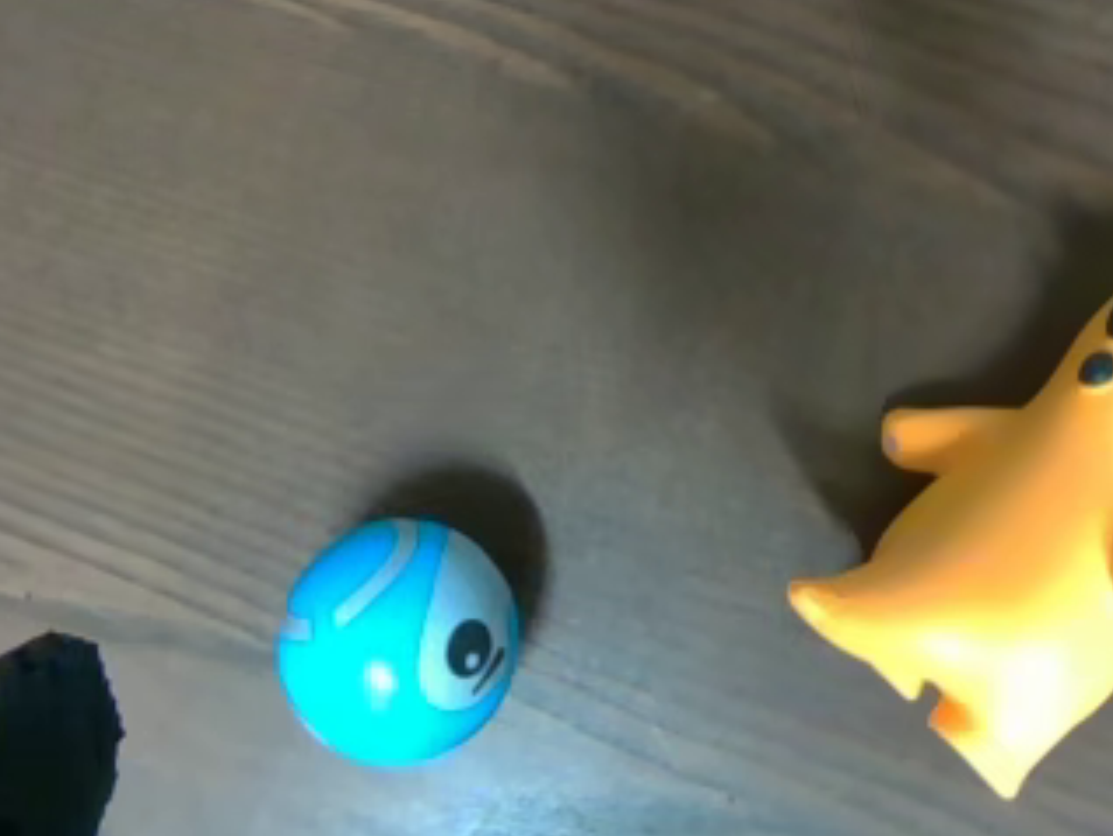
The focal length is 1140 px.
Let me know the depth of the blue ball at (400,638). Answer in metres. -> 0.261 metres.
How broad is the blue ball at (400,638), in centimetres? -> 5.7 centimetres.
